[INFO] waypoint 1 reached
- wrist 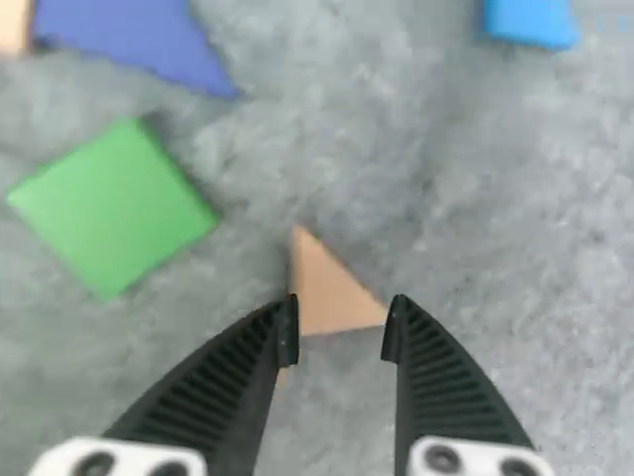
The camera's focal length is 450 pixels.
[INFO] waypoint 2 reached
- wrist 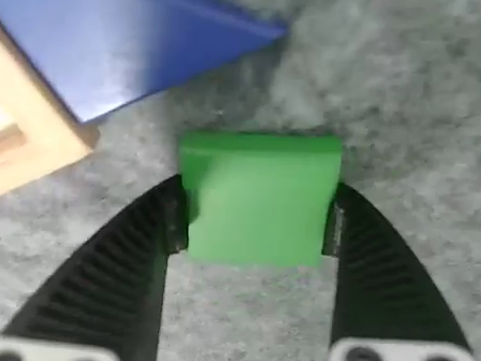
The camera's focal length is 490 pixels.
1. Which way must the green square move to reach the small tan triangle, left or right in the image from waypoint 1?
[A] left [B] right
B
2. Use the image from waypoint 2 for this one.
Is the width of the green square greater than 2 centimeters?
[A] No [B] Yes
B
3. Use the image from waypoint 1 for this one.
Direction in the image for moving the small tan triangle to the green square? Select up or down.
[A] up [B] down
A
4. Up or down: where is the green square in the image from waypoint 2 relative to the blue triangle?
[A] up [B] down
B
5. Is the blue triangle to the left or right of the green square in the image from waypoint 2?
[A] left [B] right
A
